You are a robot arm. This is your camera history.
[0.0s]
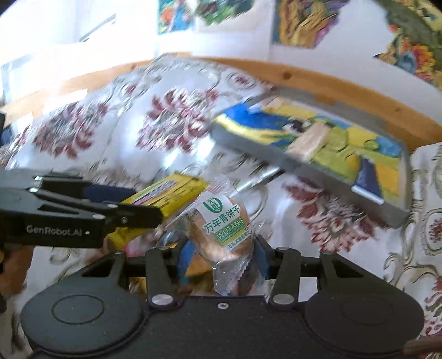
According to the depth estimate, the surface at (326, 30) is 36.6 cm from the camera.
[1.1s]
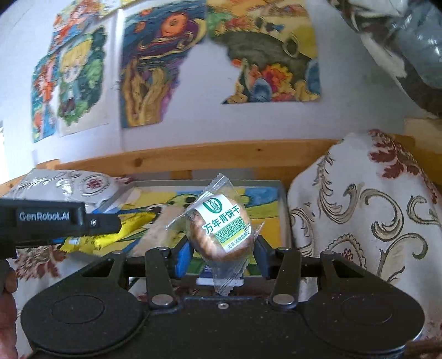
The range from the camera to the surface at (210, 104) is 47.4 cm.
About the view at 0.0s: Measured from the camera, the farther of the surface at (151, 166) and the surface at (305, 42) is the surface at (305, 42).
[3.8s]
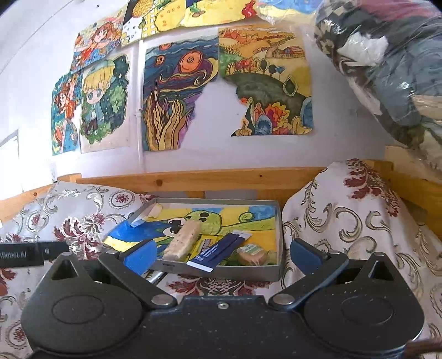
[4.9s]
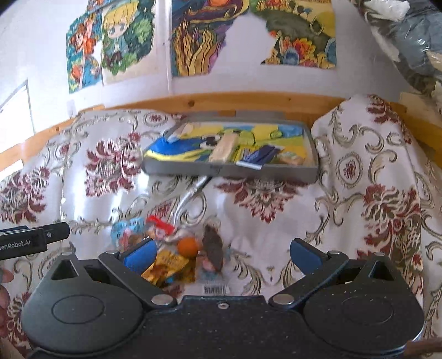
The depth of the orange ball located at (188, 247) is 30.3 cm.
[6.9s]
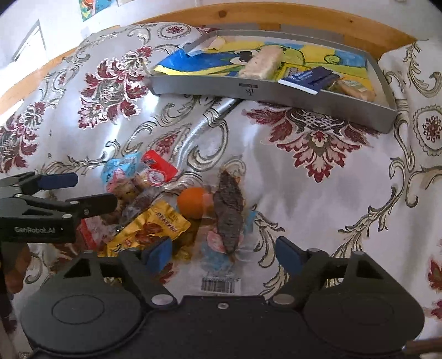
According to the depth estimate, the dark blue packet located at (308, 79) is 21.0 cm from the camera.
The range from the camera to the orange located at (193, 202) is 20.8 cm.
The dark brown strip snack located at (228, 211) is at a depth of 18.5 cm.
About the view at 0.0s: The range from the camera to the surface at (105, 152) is 32.8 cm.
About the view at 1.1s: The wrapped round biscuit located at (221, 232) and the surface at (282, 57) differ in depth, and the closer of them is the wrapped round biscuit located at (221, 232).
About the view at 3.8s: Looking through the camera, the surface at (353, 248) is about 24.0 cm away.
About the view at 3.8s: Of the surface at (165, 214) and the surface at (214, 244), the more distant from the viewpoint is the surface at (165, 214).
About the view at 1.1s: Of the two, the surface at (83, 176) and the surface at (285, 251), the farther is the surface at (83, 176).
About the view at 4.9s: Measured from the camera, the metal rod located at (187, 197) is 36.6 cm away.
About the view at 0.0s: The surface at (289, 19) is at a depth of 40.3 cm.
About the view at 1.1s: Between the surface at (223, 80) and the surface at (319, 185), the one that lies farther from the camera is the surface at (223, 80).
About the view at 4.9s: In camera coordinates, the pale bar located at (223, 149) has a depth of 42.3 cm.
